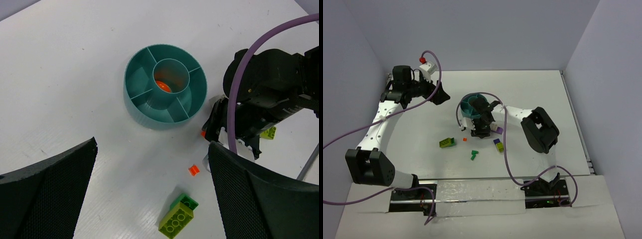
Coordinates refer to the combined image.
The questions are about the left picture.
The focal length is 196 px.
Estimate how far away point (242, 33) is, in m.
0.52
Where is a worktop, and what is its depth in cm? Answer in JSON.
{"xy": [60, 60], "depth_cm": 40.2}
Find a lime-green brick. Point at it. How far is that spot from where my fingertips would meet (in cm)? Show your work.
Where the fingertips would meet: at (151, 143), depth ≈ 14.9 cm
Lime-green brick: at (175, 219), depth ≈ 34.6 cm
Ahead = object depth - fingertip depth = 34.6 - 14.9 = 19.7 cm
Right of the fingertips ≈ 3.6 cm
Down from the fingertips ≈ 15.8 cm
Total distance = √(ahead² + right² + down²) = √(19.7² + 3.6² + 15.8²) = 25.5 cm
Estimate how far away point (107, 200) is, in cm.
36.1
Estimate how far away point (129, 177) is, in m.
0.38
